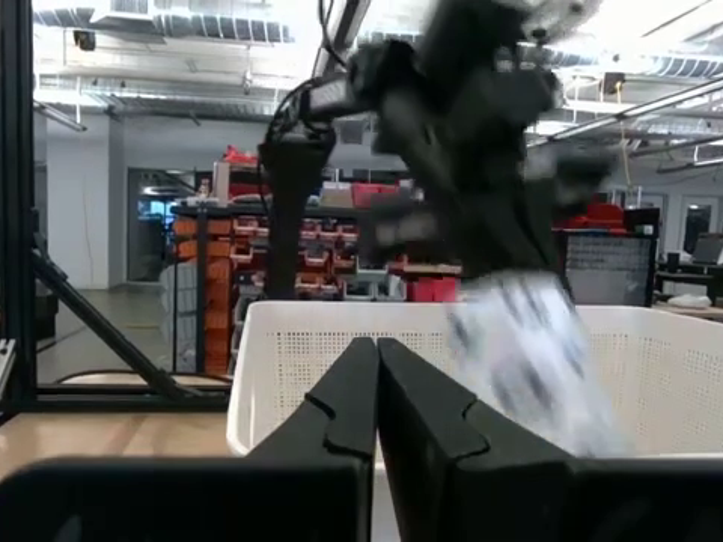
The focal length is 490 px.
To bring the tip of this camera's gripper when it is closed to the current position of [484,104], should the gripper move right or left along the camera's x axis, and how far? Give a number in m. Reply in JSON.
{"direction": "right", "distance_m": 0.076}

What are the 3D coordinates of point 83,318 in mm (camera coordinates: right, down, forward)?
(-394, 67, 661)

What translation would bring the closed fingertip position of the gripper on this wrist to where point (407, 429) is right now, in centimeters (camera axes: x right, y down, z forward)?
(0.5, 0.5, -3.5)

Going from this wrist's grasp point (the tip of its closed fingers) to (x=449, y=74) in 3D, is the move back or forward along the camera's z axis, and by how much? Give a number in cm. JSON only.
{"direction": "forward", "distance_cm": 23.6}

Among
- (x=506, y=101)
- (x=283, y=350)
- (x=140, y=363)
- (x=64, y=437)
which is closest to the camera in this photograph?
(x=506, y=101)

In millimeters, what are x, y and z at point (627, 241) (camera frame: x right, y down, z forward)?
(1151, -127, 2209)

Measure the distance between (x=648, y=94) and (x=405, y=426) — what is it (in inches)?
199.89

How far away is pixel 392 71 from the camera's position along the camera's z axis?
0.395 meters

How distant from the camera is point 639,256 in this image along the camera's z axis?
2210 millimetres

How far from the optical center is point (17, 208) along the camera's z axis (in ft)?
2.031

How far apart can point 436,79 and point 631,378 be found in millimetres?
311

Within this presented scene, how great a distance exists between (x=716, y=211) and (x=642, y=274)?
10.590 ft

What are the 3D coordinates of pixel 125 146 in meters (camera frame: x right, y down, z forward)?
(-2.244, -1.182, 4.481)

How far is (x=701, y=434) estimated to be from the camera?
390 millimetres

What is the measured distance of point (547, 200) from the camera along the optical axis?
32.6cm

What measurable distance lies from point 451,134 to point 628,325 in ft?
0.823

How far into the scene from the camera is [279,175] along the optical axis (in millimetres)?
653

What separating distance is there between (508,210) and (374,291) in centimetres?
188.0

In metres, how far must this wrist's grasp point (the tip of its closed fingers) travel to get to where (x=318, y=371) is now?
0.308

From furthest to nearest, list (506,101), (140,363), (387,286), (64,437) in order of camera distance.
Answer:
(387,286) > (140,363) > (64,437) > (506,101)

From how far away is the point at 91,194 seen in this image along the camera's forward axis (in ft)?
14.033

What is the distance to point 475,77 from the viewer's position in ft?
1.085

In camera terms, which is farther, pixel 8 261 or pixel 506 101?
pixel 8 261

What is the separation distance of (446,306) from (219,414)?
42.6 centimetres

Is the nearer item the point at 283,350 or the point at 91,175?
the point at 283,350

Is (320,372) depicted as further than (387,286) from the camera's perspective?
No

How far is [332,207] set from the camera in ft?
7.115
